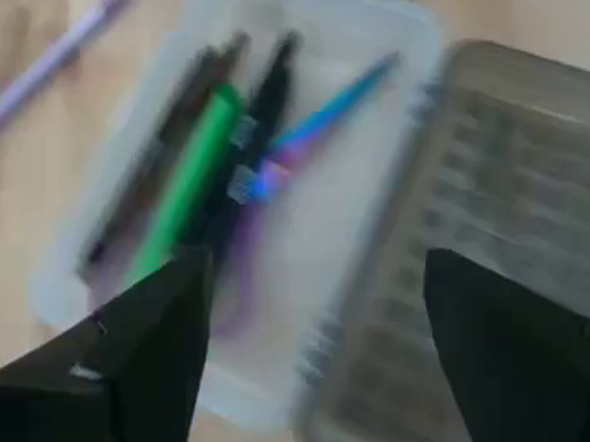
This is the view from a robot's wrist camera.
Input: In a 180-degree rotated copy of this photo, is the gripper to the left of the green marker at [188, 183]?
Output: Yes.
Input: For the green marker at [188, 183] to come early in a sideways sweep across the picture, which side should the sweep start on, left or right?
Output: Left.
